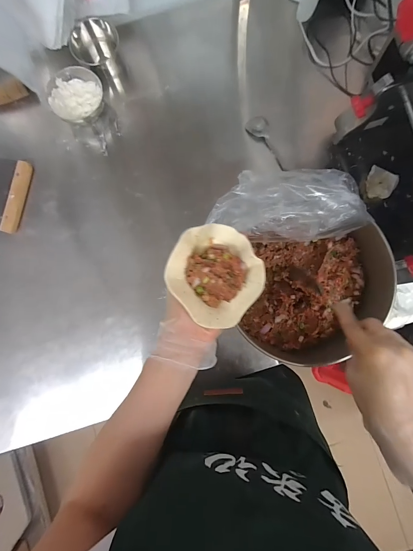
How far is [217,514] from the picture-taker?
235mm

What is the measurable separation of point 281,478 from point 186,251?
25.5cm

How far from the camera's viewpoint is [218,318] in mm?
345

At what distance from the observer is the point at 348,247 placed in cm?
46.9

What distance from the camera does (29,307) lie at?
1.985ft

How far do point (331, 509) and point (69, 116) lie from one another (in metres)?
0.723

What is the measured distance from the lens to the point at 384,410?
286 millimetres

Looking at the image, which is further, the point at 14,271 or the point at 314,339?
the point at 14,271

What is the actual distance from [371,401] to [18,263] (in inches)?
25.72

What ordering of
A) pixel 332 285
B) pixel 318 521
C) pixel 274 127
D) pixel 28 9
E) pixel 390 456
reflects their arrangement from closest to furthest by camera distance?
pixel 318 521 → pixel 390 456 → pixel 332 285 → pixel 28 9 → pixel 274 127

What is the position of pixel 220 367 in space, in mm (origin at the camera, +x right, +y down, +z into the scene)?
(28, 186, 591)

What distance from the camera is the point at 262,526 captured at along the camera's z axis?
0.230 metres

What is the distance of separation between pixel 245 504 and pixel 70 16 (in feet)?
2.630

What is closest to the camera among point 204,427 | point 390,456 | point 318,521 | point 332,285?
point 318,521

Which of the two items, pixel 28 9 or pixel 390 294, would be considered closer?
pixel 390 294

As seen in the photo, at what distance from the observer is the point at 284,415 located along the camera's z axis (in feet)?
1.485

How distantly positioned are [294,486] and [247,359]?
0.324m

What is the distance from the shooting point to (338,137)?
1.865 feet

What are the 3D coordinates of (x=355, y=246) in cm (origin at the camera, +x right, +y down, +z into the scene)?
(24.0, -4.7, 46.9)

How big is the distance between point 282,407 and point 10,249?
61.0 centimetres

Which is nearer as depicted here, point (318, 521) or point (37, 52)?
point (318, 521)

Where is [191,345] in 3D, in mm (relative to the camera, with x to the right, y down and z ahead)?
(-17, 79, 328)

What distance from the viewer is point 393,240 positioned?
0.625 m
